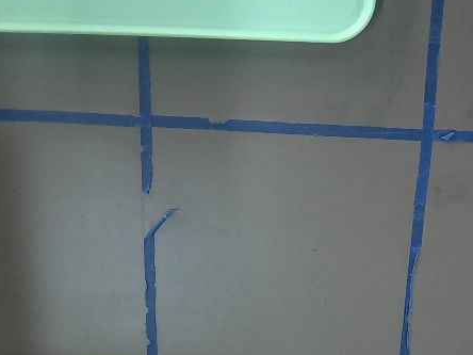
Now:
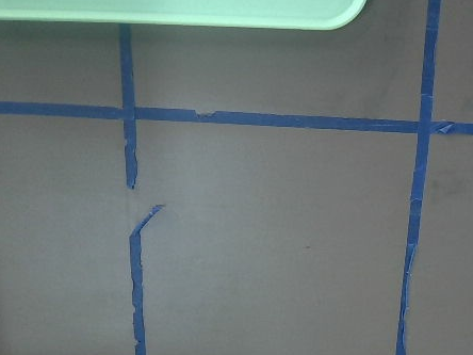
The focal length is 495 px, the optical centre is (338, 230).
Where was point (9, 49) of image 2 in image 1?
[32, 60]
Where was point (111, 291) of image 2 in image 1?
[125, 292]
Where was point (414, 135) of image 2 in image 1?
[418, 143]
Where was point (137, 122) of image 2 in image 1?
[154, 129]
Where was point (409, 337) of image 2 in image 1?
[413, 338]
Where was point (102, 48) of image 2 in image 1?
[121, 60]
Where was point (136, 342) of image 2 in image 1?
[148, 342]
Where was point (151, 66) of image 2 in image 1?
[167, 77]
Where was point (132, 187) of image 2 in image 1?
[147, 191]
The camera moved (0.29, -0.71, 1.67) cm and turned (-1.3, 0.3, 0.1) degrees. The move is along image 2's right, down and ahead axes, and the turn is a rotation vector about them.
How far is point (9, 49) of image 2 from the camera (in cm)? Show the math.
Match in image 1: (32, 60)
Lens distortion: small
With the camera's turn undone = (32, 60) rotated by (1.3, -0.3, -0.1) degrees = (26, 47)
Disparity in x = 26 − 9 = 17 px
Pixels from centre = 26 − 338 = -312 px
Depth = (focal length × move right − pixels from centre × move ahead) / disparity = (495 × 0.29 − (-312) × 1.67) / 17 = (143.55 − (-521.04)) / 17 = 664.59 / 17 = 39.1 cm
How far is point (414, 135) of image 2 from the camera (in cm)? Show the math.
Match in image 1: (418, 143)
Lens distortion: small
With the camera's turn undone = (418, 143) rotated by (1.3, -0.3, -0.1) degrees = (416, 131)
Disparity in y = 131 − 135 = -4 px, too small to triangulate
Estimated depth ≈ 41.3 cm
